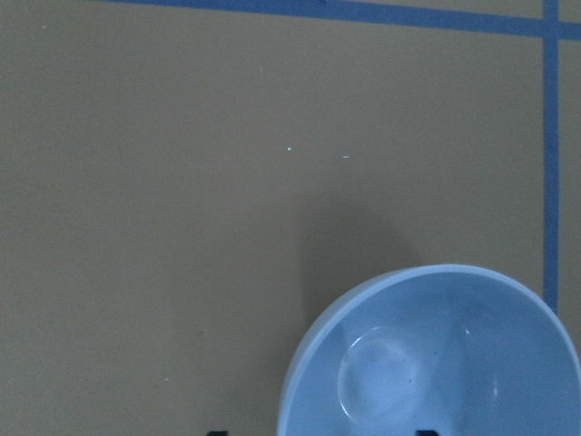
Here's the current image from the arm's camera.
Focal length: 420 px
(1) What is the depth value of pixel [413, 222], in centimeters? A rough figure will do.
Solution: Approximately 22 cm.
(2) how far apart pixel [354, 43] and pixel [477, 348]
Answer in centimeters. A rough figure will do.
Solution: Approximately 16 cm.
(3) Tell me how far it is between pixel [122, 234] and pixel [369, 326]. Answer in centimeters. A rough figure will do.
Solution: Approximately 12 cm.
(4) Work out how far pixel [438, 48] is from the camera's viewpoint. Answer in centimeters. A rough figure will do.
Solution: Approximately 22 cm.
